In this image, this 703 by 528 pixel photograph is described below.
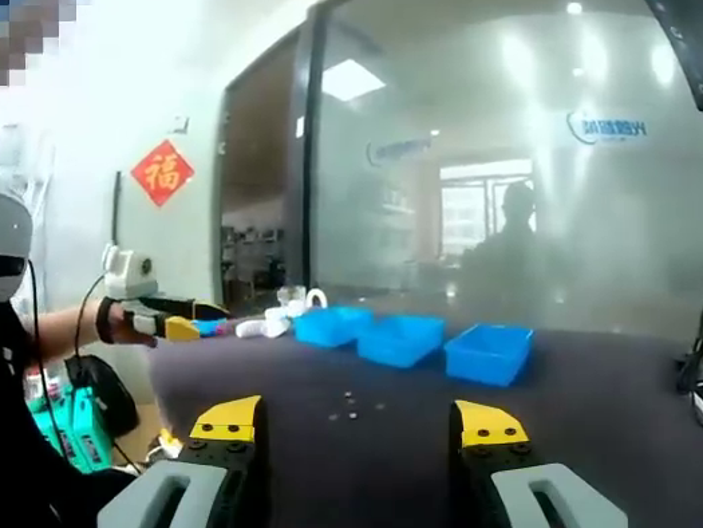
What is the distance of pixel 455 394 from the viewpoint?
0.35m

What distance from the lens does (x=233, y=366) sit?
459mm

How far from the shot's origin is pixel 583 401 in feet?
0.81

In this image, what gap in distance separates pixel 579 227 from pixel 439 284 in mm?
427

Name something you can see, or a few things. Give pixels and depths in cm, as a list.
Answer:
- dark table (563,434): 20.0 cm

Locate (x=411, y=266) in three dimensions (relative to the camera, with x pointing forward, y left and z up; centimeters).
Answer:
(85.2, -18.3, -0.6)

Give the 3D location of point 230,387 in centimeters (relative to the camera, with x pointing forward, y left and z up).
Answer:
(37.8, 18.7, -18.8)

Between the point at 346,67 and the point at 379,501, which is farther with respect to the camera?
the point at 346,67

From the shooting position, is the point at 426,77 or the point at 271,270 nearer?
the point at 426,77

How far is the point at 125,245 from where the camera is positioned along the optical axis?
1.34 meters

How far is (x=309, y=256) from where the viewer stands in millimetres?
1158

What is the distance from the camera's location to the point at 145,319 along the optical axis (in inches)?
10.72

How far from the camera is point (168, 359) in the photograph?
1.516 feet

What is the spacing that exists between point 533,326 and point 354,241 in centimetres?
64.8

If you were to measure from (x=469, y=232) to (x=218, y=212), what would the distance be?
1636mm

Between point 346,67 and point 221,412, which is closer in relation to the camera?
point 221,412

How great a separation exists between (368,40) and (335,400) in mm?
1193

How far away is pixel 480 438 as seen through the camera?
0.233 feet
